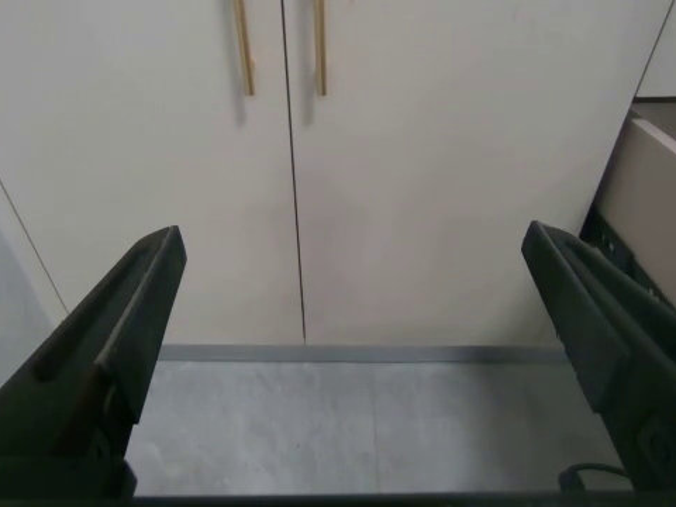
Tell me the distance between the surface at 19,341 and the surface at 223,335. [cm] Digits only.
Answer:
29.4
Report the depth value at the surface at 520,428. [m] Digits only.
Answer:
0.767
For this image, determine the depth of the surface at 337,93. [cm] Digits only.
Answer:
50.3
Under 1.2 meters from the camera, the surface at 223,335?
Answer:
Yes.
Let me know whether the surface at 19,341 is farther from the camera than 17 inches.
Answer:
Yes.
